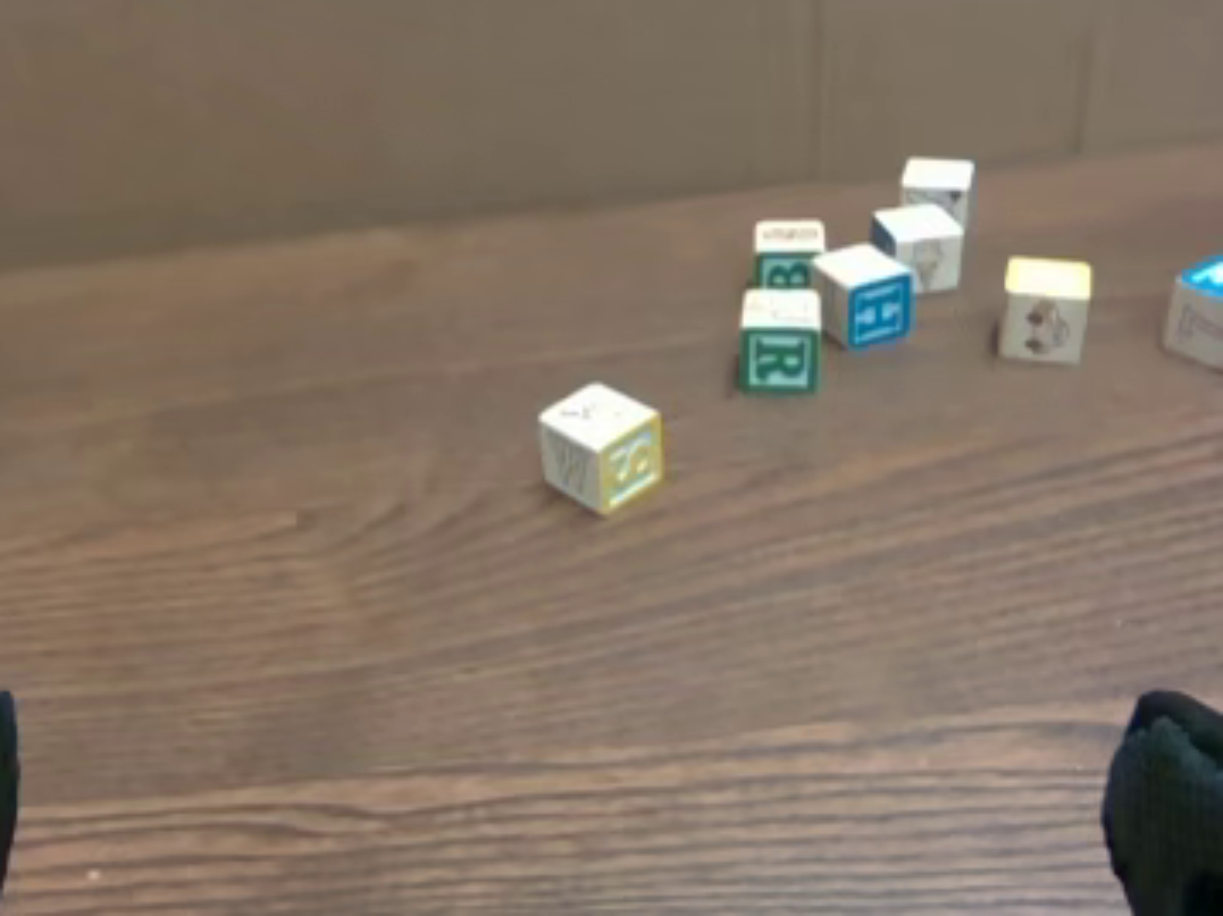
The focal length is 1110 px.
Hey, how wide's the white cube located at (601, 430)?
roughly 1.6 in
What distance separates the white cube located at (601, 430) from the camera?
roughly 14.9 in
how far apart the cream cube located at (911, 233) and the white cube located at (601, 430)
roughly 7.7 in
